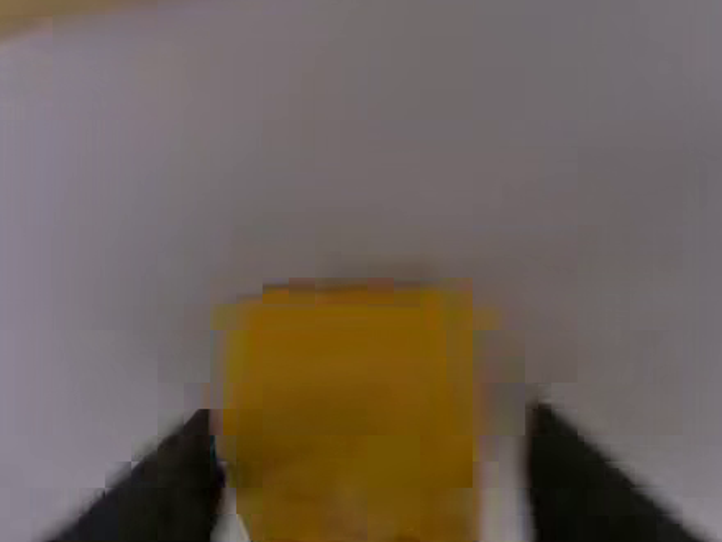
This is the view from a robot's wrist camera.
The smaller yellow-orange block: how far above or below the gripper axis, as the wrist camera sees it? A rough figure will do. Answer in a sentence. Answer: Go 2 cm up.
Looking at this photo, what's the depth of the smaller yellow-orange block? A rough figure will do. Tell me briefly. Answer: Maybe 7 cm.
